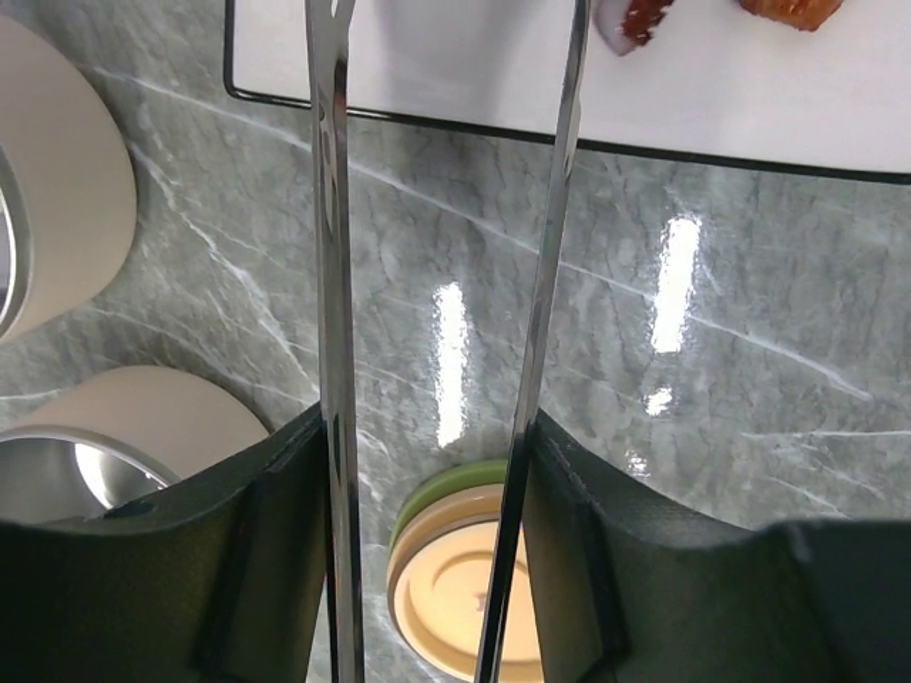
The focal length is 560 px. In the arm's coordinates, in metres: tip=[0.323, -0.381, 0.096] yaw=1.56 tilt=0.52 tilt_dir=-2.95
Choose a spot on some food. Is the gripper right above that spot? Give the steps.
Food: pixel (628, 22)
Going straight down, the gripper lands at: (464, 317)
Error right in the picture ~ 0.049 m
Error up in the picture ~ 0.101 m
Picture right, in the arm's axes = (cos(yaw), sin(yaw)) = (cos(1.56), sin(1.56)) = (0.011, 1.000)
Picture up, in the arm's axes = (-sin(yaw), cos(yaw)) = (-1.000, 0.011)
Move = error right * picture right + error up * picture up = 0.049 * (0.011, 1.000) + 0.101 * (-1.000, 0.011) = (-0.100, 0.050) m
Goal = tip + move = (0.323, -0.381) + (-0.100, 0.050) = (0.223, -0.331) m
Length of the move = sqrt((-0.100)**2 + 0.050**2) = 0.112 m
Lined up (within 0.02 m)? 0.112 >= 0.02, so no
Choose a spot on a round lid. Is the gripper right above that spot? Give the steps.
Round lid: pixel (437, 594)
Going straight down, the gripper lands at: (464, 317)
Error right in the picture ~ -0.008 m
Error up in the picture ~ -0.123 m
Picture right, in the arm's axes = (cos(yaw), sin(yaw)) = (cos(1.56), sin(1.56)) = (0.011, 1.000)
Picture up, in the arm's axes = (-sin(yaw), cos(yaw)) = (-1.000, 0.011)
Move = error right * picture right + error up * picture up = -0.008 * (0.011, 1.000) + (-0.123) * (-1.000, 0.011) = (0.123, -0.009) m
Goal = tip + move = (0.323, -0.381) + (0.123, -0.009) = (0.446, -0.390) m
Length of the move = sqrt(0.123**2 + (-0.009)**2) = 0.123 m
Lined up (within 0.02 m)? 0.123 >= 0.02, so no
